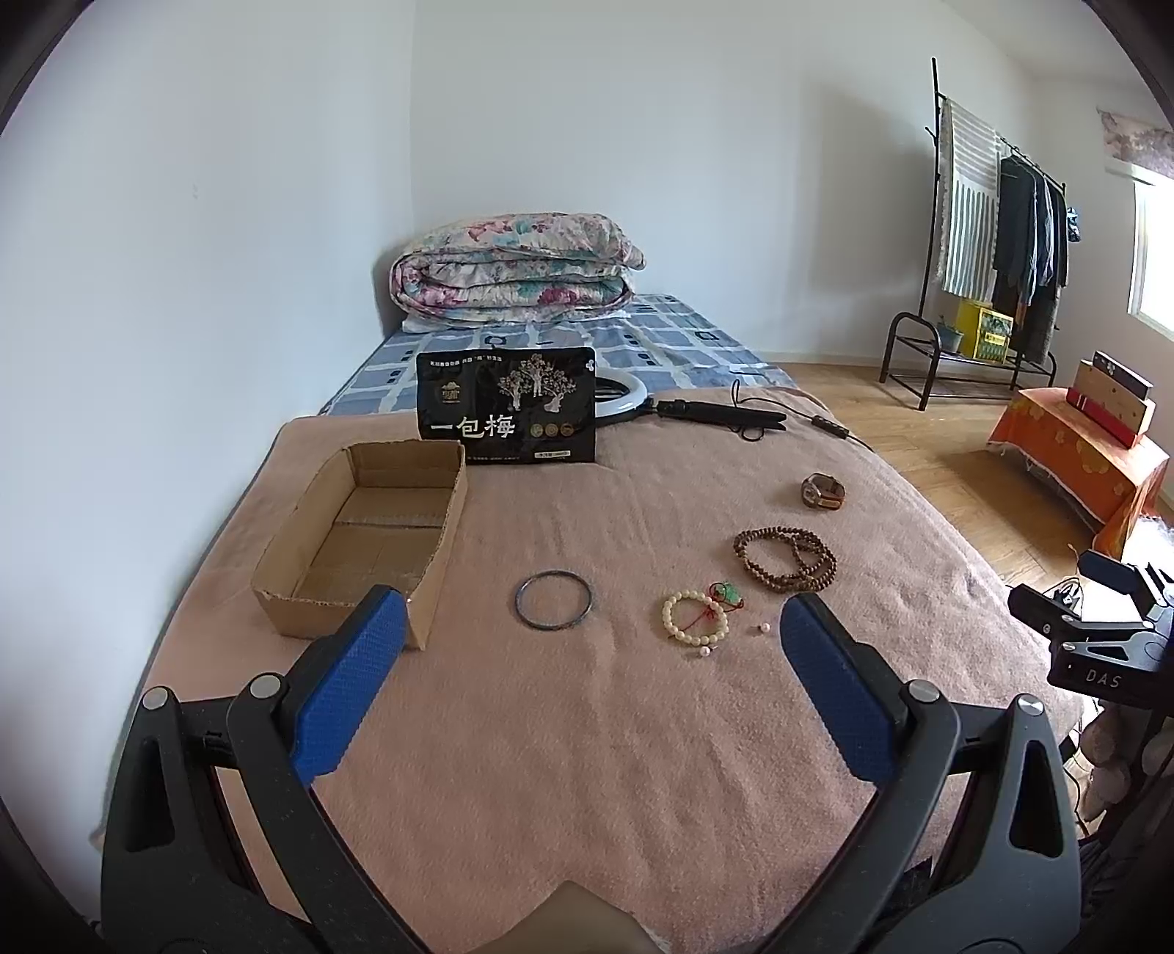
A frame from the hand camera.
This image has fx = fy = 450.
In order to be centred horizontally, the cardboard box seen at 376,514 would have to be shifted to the right.
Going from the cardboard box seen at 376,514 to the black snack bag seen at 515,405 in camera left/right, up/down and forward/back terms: 6.4 inches to the right, 5.4 inches up and 2.7 inches forward.
